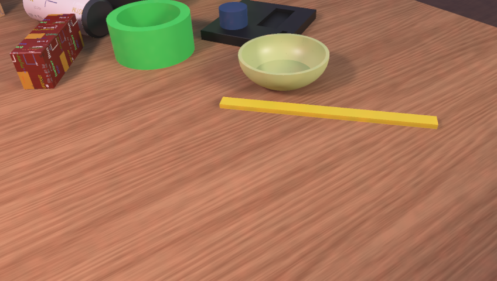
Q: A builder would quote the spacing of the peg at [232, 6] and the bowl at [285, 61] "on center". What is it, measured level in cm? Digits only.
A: 14
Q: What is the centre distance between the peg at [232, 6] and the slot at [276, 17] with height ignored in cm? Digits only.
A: 6
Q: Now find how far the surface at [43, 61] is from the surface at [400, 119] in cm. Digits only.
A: 37
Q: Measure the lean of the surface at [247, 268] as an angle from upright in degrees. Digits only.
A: 90
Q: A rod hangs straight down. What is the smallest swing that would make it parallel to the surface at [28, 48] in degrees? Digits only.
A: 90
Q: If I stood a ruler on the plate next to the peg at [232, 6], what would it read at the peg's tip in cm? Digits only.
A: 2
